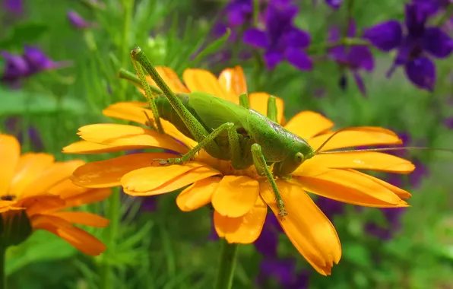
<question>How long is the green grasshopper in actual size?
(a) 18.6 cm
(b) 4.9 cm
(c) 11.9 cm
(d) 7.7 cm</question>
<answer>b</answer>
<question>How much length does the orange flower located at [243, 185] have?
(a) 5.6 cm
(b) 1.6 cm
(c) 3.0 cm</question>
<answer>a</answer>
<question>how far away is the green grasshopper from the camera in this shot
(a) 13.2 cm
(b) 8.4 cm</question>
<answer>a</answer>
